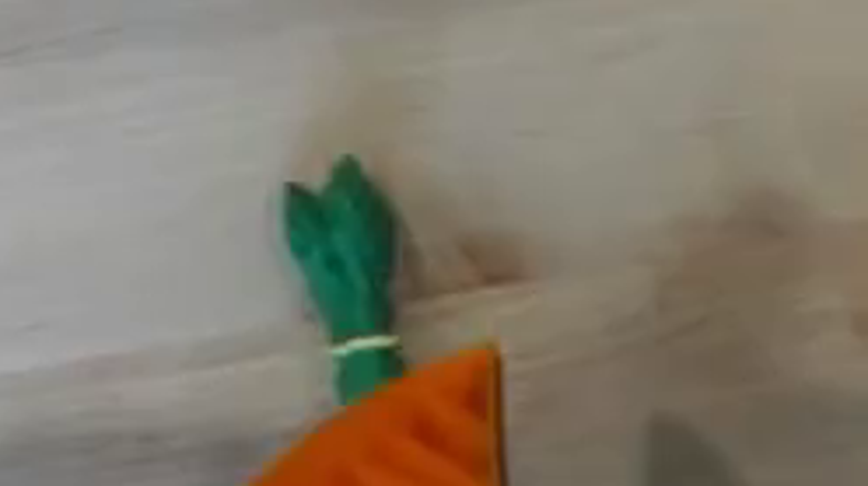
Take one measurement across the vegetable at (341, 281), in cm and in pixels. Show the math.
True size ~ 3.2 cm
Edge pixels: (304, 293), (398, 263)
Size in the image = sqrt((398 - 304)**2 + (293 - 263)**2) = 99 px
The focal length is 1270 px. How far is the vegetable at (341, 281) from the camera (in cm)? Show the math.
Distance = focal length * true size / size in the image = 1270 * 3.2 / 99 = 41.1 cm
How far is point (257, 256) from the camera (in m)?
0.410
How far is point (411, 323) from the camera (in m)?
0.417
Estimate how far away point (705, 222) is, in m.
0.450
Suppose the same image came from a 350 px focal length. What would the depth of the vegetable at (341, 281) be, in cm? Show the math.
Distance = focal length * true size / size in the image = 350 * 3.2 / 99 = 11.3 cm
